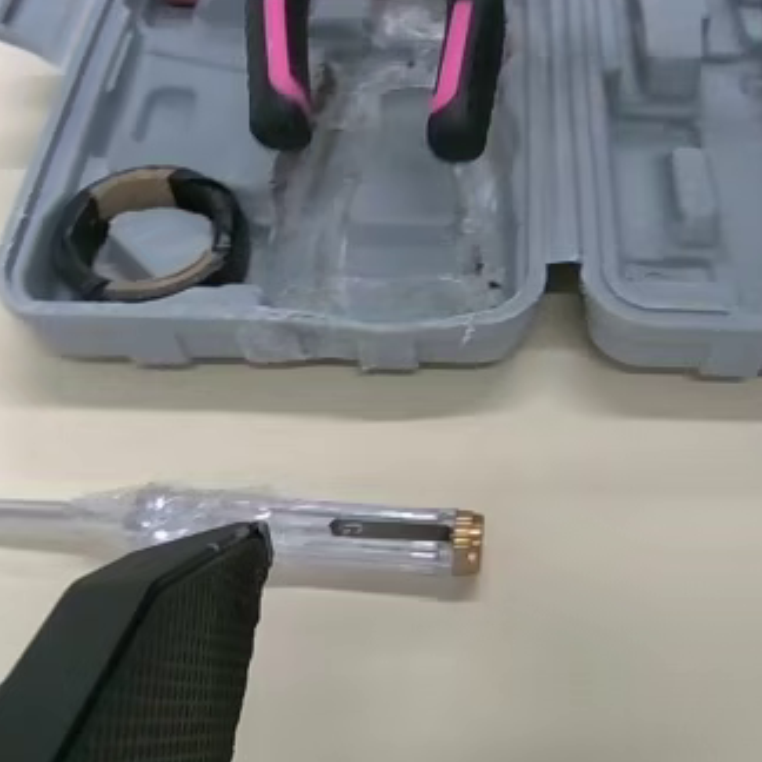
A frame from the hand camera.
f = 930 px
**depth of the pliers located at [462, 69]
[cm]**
Depth: 19.1 cm.

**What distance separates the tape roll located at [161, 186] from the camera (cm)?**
21.9 cm.

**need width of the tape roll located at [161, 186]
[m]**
About 0.044 m.

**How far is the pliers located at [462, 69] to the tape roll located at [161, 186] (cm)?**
The distance is about 8.0 cm.

